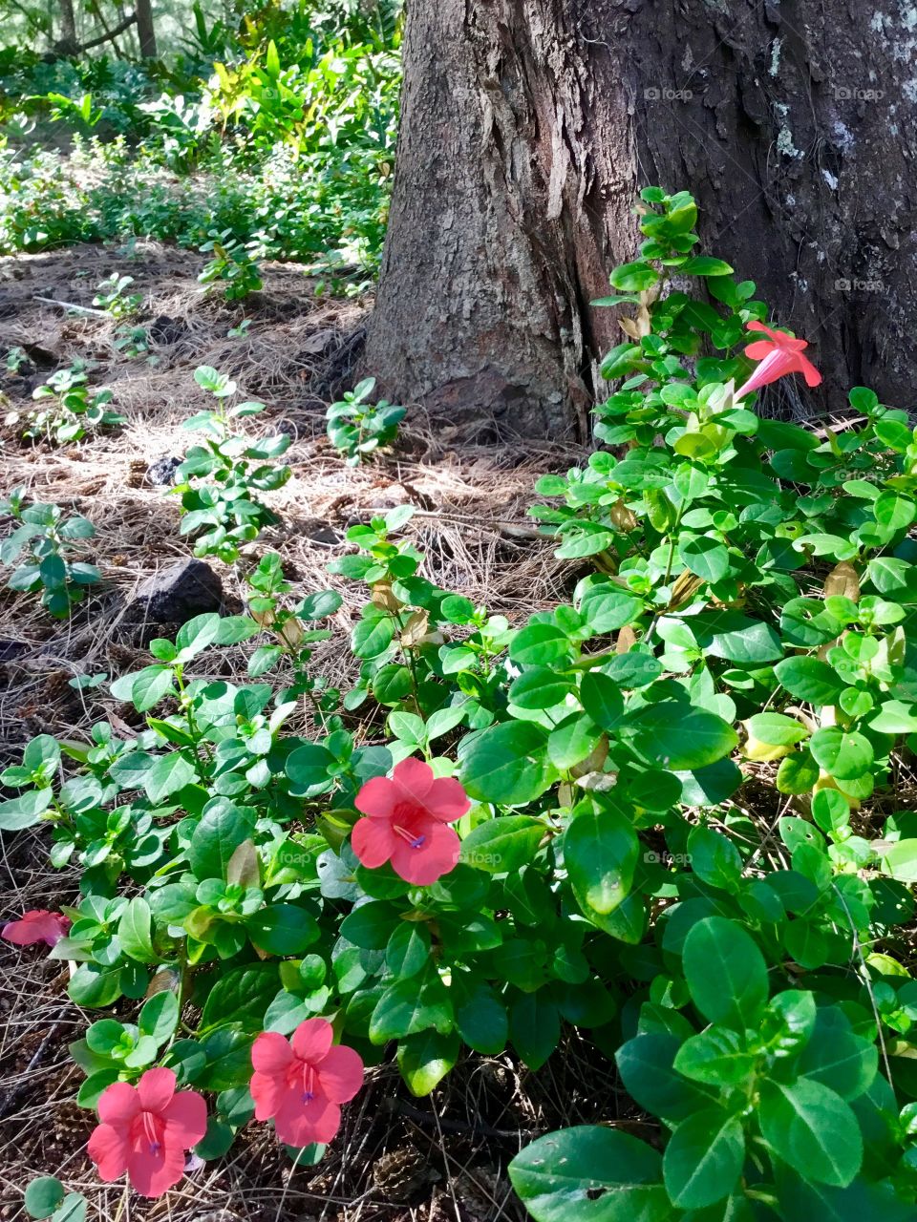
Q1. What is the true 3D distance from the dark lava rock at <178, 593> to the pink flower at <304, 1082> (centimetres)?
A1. ~41.3 centimetres

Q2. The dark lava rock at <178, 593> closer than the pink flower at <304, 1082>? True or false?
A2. False.

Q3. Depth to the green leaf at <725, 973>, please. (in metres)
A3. I'd estimate 0.461 metres.

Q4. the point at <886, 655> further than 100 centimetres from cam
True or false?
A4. False.

